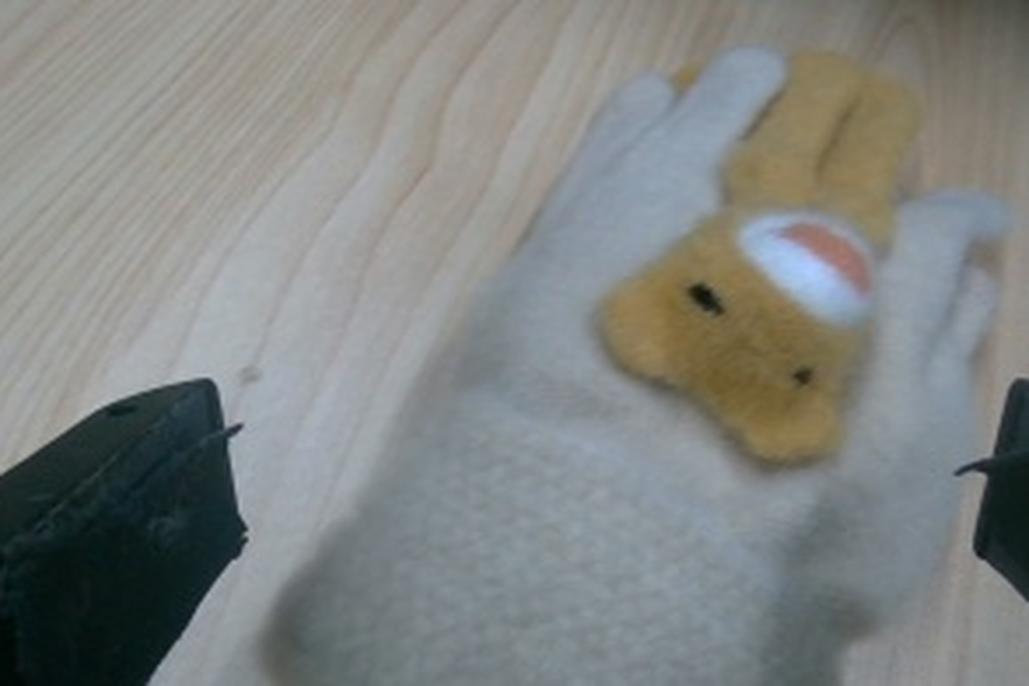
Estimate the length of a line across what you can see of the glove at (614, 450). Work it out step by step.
True size ~ 7.7 cm
Edges: (461, 349), (872, 622)
Apparent size = sqrt((872 - 461)**2 + (622 - 349)**2) = 493 px
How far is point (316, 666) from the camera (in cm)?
9.7
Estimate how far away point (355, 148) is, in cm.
19.0
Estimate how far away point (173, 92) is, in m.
0.192
